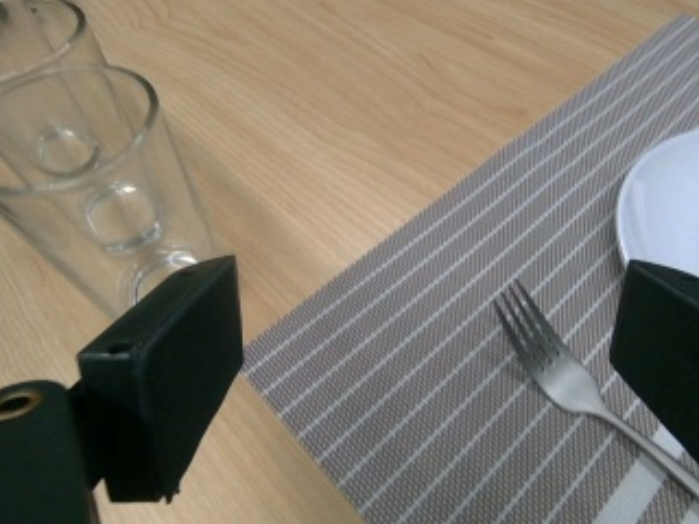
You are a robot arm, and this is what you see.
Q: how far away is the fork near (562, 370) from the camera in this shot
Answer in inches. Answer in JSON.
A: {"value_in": 8.0}
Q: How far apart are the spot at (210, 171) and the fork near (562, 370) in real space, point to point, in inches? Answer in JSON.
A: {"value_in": 8.9}
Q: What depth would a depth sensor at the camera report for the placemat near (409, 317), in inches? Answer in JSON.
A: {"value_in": 9.0}
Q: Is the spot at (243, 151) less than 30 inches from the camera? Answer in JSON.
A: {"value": true}
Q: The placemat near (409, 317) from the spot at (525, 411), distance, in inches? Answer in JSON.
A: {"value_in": 2.6}
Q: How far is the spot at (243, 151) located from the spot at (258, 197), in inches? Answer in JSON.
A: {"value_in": 1.7}
